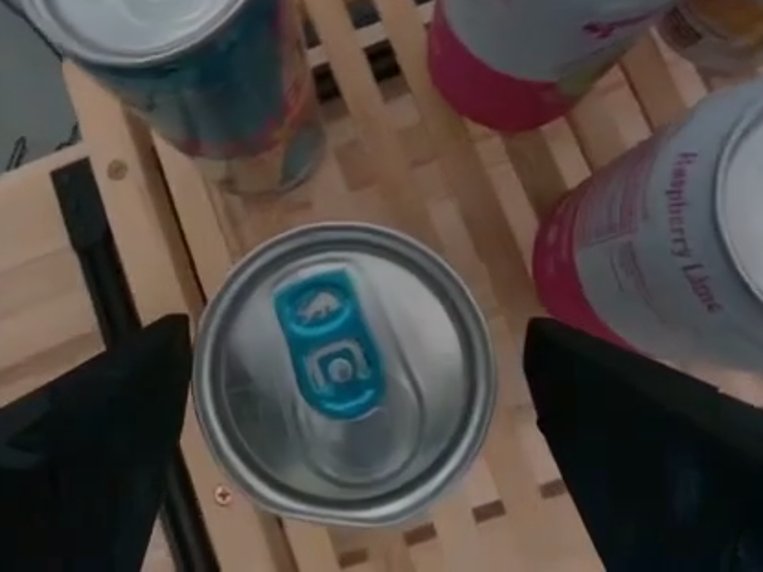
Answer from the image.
<question>Taking horizontal pixel position as a number rising toward the right, does the blue-tabbed can seen at (344, 372) score higher than the pink raspberry-lime can seen at (754, 223)?</question>
<answer>no</answer>
<question>To bring the blue-tabbed can seen at (344, 372) into the middle of the view after focusing on the pink raspberry-lime can seen at (754, 223), should I tell the operator to pan left or right?</question>
<answer>left</answer>
